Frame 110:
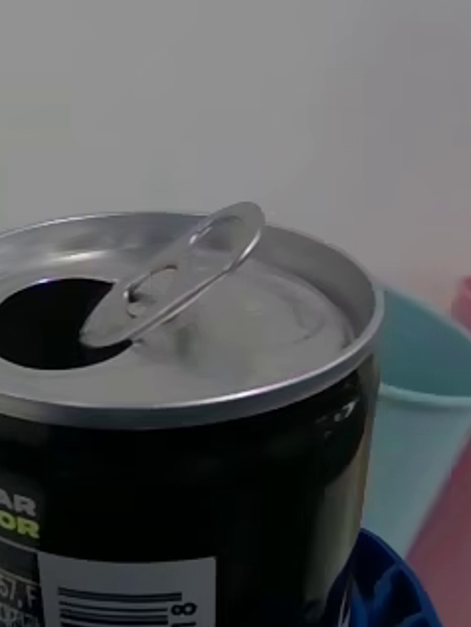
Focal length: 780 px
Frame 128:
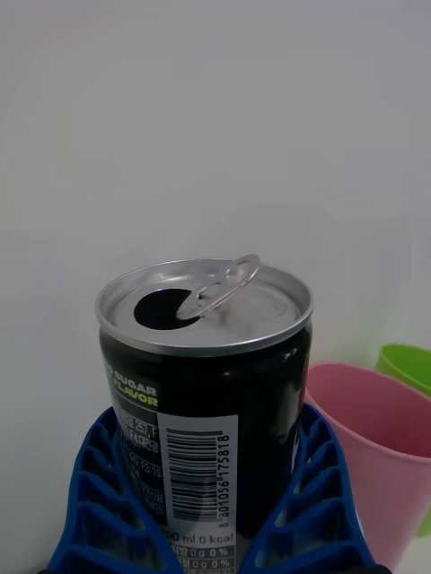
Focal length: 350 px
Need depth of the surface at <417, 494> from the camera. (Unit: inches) 12.6 in
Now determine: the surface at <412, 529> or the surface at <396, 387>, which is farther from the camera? the surface at <396, 387>
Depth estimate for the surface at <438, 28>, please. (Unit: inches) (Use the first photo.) 19.8 in
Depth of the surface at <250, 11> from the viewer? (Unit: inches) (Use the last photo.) 11.2 in
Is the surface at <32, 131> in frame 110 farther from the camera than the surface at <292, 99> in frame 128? yes
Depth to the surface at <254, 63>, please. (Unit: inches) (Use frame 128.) 11.9 in
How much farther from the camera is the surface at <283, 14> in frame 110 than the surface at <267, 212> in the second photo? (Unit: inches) 3.9 in
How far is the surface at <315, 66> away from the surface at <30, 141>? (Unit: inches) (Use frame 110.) 7.1 in
